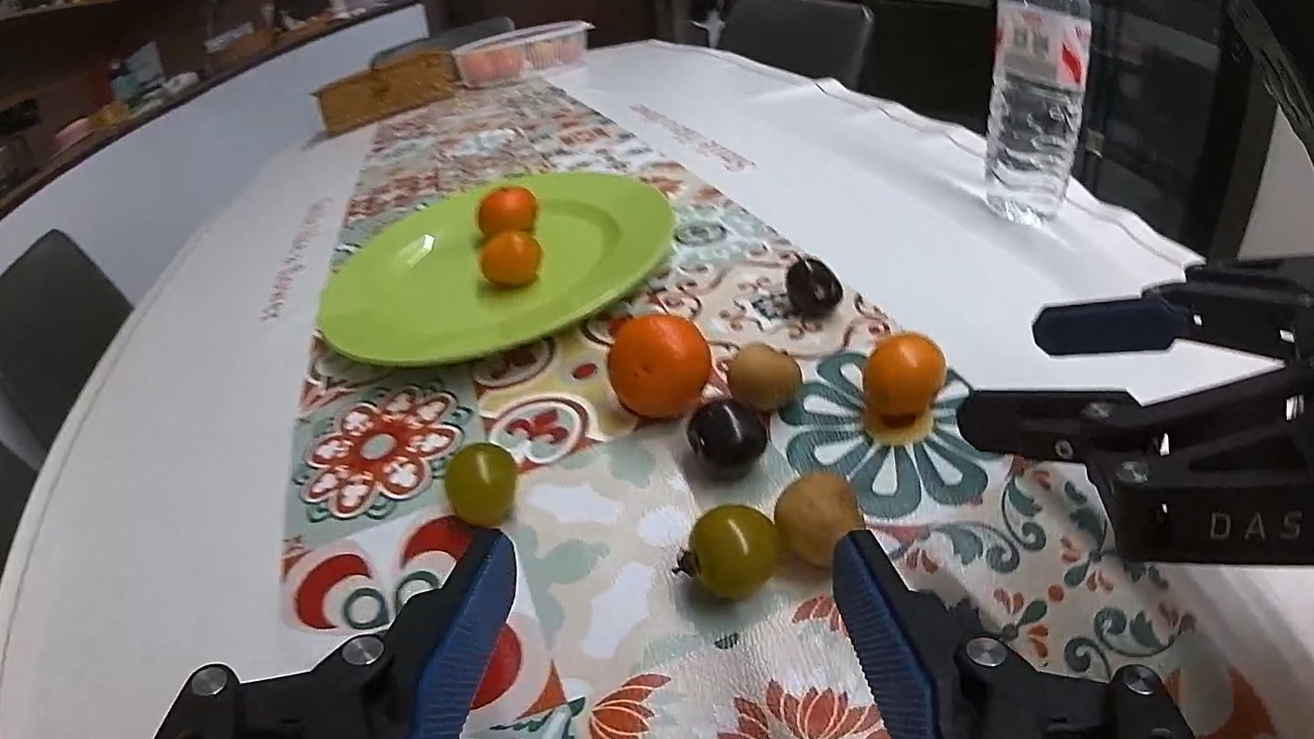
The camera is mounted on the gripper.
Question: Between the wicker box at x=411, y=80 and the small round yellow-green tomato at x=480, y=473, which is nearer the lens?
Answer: small round yellow-green tomato

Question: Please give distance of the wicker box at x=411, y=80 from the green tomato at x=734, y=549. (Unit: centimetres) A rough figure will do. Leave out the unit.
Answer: 102

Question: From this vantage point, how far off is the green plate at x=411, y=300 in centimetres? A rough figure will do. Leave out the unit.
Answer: 31

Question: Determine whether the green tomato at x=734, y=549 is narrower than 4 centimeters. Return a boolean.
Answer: True

